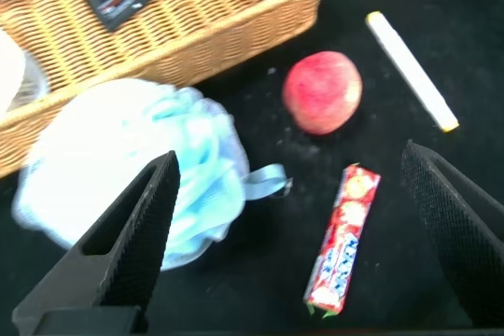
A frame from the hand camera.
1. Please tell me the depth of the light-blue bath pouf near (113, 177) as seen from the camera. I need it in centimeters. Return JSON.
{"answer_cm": 17.8}
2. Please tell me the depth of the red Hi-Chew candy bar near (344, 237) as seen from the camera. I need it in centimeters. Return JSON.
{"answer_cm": 26.0}
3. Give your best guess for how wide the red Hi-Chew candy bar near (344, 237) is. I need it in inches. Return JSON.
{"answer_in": 1.1}
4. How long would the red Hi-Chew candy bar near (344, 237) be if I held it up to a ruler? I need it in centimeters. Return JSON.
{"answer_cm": 12.7}
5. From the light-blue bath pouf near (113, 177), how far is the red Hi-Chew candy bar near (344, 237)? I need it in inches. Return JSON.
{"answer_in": 7.4}
